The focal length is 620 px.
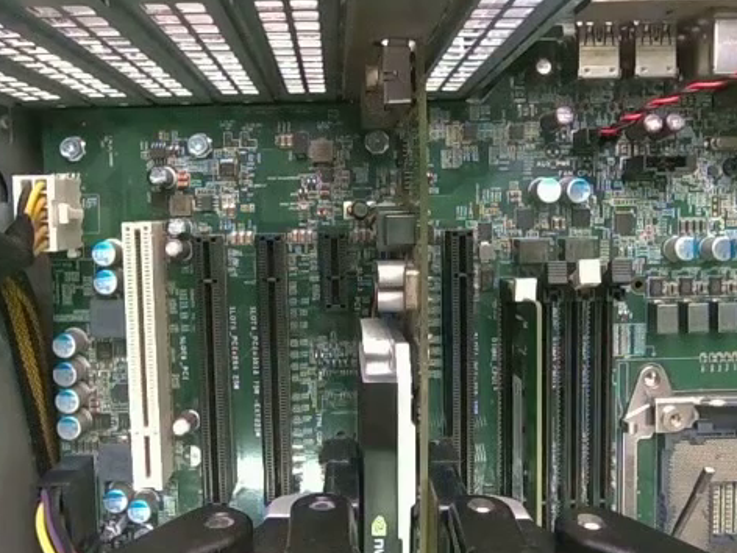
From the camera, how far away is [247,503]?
0.210 meters

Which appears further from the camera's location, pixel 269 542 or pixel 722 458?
pixel 722 458

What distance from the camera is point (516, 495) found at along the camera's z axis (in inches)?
8.33

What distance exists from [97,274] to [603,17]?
0.578ft

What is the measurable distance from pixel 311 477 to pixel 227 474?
28 mm

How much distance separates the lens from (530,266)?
20.8cm

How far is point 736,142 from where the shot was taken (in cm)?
20.5

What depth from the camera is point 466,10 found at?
11.4 cm

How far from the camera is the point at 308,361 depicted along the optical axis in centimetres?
20.8

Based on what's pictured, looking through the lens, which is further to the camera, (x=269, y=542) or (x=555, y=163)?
(x=555, y=163)

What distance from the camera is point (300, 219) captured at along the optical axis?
204 millimetres

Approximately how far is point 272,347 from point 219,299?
24 millimetres

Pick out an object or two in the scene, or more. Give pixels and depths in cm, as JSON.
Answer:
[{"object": "motherboard", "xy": [306, 167], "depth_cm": 20.2}, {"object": "gpu", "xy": [388, 402], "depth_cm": 12.8}]

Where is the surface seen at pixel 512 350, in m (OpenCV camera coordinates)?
(0.048, 0.025, 0.207)

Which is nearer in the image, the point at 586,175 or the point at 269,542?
the point at 269,542

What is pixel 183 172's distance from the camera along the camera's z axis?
0.656 ft

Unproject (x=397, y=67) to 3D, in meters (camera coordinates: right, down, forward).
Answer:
(0.006, -0.047, 0.136)

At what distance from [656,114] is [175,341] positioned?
0.172 metres
